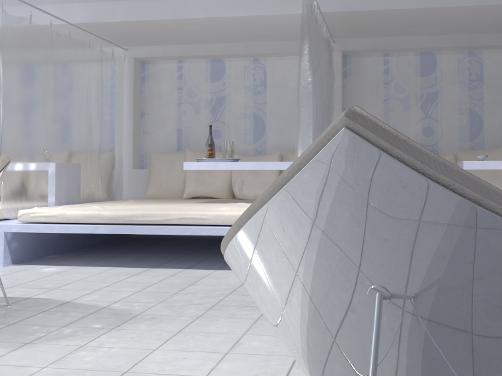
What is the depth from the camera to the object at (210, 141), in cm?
499.1
